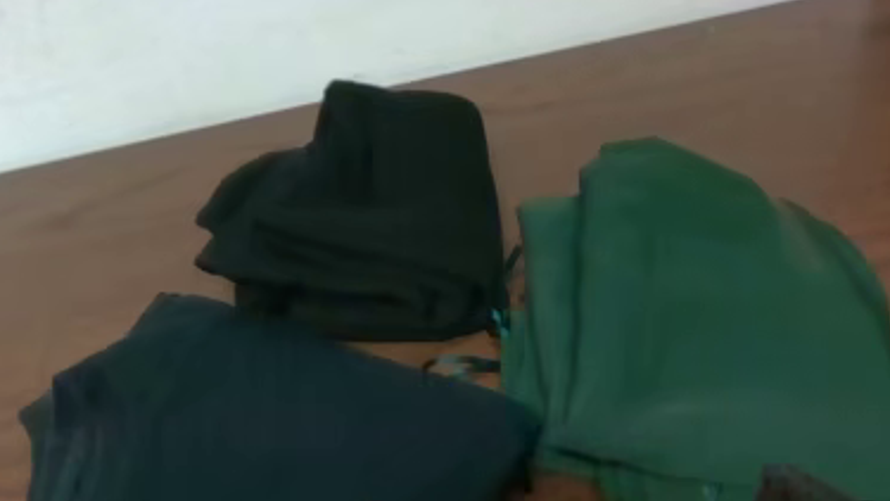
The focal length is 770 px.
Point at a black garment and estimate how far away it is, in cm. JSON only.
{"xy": [354, 245], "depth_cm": 34.3}
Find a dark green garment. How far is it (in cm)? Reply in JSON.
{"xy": [701, 362], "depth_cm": 26.2}
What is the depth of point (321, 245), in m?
0.349
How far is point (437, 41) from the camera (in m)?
0.620
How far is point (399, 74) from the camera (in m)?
0.629
